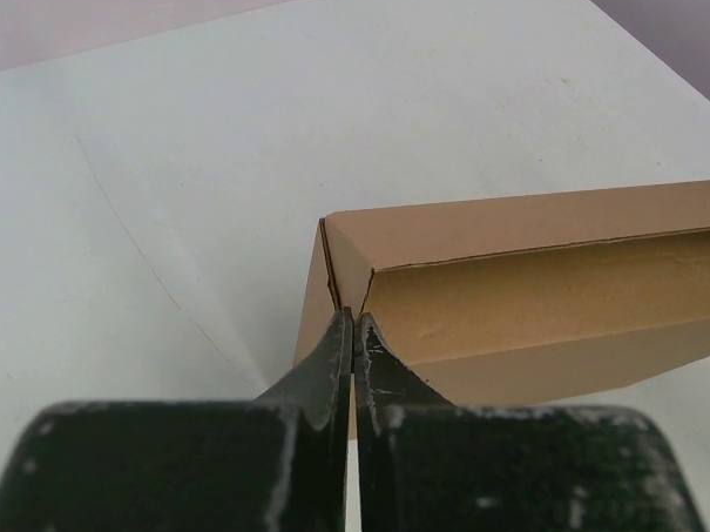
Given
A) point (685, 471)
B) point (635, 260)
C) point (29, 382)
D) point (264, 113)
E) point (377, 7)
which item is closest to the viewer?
point (635, 260)

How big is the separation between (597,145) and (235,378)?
44.4cm

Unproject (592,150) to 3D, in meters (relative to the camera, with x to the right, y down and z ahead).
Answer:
(0.256, -0.124, 0.490)

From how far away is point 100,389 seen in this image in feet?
0.985

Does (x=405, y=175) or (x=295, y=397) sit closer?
(x=295, y=397)

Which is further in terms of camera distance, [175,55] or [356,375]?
[175,55]

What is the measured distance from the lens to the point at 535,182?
454mm

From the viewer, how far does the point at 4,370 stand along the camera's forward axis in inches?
11.64

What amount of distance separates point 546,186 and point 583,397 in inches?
8.19

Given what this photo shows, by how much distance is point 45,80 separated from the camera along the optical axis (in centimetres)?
40.7

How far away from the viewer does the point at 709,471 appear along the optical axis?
346 mm

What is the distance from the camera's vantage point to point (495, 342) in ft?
0.576

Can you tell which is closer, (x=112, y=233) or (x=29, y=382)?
(x=29, y=382)

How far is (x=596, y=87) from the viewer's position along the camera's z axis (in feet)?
1.780

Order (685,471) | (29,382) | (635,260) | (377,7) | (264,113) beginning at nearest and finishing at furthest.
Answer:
(635,260) < (29,382) < (685,471) < (264,113) < (377,7)

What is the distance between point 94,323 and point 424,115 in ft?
1.159

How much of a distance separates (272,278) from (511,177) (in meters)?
0.256

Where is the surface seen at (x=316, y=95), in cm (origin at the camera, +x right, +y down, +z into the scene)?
(-3.9, -17.0, 45.8)

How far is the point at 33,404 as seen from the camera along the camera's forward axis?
0.949 ft

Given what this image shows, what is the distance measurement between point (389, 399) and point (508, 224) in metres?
0.113

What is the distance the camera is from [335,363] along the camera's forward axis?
100mm

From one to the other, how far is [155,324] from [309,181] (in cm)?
17.5

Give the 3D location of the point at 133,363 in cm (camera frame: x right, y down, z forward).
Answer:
(-15.1, 6.6, 31.1)
